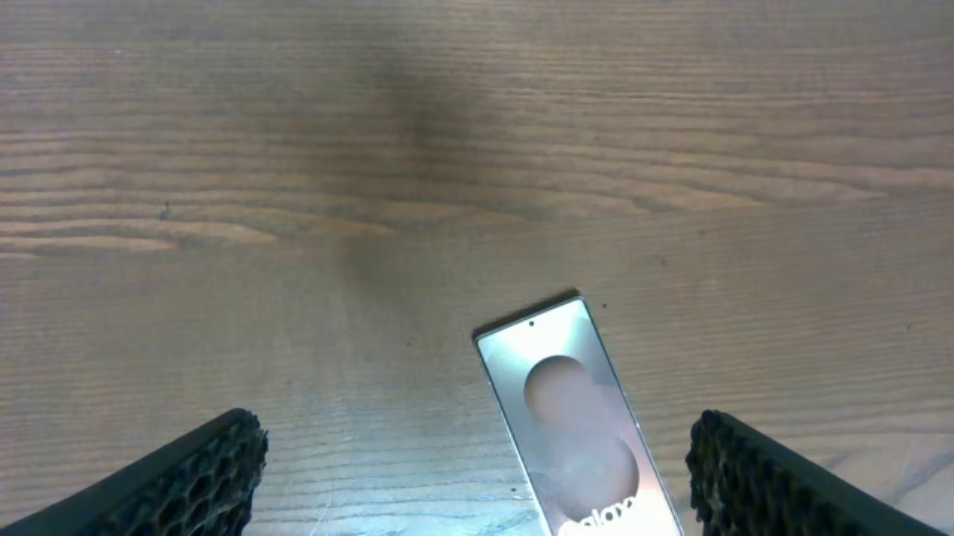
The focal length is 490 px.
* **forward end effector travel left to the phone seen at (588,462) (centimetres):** 14.2
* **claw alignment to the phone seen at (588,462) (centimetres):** 6.6 right / 16.4 down
